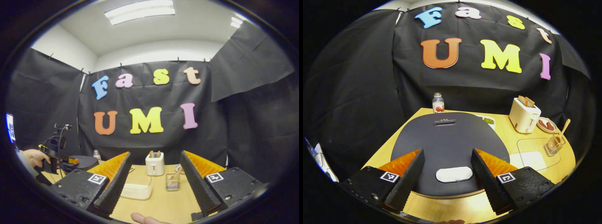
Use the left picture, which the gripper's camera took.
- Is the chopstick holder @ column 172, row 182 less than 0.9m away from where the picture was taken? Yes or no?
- yes
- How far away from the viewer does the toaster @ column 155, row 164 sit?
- 0.58m
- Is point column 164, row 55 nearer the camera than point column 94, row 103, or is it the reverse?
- point column 94, row 103
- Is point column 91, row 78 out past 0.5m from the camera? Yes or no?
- yes
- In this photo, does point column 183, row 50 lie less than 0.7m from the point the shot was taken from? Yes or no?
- no
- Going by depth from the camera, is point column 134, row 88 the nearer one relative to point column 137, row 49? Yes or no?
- yes
